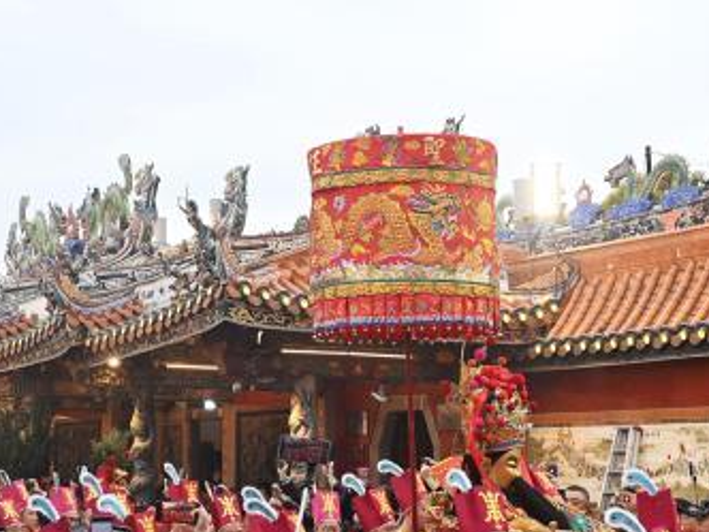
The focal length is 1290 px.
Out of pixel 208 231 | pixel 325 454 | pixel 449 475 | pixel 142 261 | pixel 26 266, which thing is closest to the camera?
pixel 325 454

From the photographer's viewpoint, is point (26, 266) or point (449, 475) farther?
point (26, 266)

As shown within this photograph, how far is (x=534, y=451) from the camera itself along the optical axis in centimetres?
1417

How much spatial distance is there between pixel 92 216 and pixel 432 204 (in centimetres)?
1786

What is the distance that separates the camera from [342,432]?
1630 cm

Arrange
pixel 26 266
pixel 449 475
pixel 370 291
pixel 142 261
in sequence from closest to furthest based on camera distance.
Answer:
pixel 449 475 < pixel 370 291 < pixel 142 261 < pixel 26 266

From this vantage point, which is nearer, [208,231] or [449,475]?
[449,475]

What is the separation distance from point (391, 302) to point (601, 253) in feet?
23.7

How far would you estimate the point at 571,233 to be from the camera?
1545 cm

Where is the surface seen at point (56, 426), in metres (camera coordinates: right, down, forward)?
(-5.38, 2.89, 22.83)

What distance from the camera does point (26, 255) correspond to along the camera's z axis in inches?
1051

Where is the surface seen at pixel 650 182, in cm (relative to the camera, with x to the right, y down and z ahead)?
(434, -122, 1944)

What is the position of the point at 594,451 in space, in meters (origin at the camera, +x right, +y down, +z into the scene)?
(2.48, 1.93, 13.50)

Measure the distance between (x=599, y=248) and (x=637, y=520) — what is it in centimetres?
821

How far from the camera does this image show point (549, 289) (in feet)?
47.4

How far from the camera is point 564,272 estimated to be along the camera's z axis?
14402mm

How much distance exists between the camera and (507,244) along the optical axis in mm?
16285

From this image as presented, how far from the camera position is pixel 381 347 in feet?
45.8

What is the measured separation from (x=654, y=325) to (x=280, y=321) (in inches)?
144

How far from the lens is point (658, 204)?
1687cm

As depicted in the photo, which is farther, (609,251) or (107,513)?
(609,251)

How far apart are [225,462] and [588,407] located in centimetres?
621

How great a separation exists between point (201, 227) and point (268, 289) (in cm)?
91
